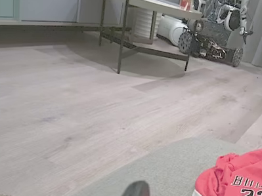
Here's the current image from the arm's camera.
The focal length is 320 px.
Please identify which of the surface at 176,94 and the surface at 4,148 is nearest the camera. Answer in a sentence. The surface at 4,148 sits closer.
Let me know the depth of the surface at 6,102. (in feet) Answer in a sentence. I'd estimate 4.8 feet.
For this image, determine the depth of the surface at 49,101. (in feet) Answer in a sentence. It's about 5.1 feet away.
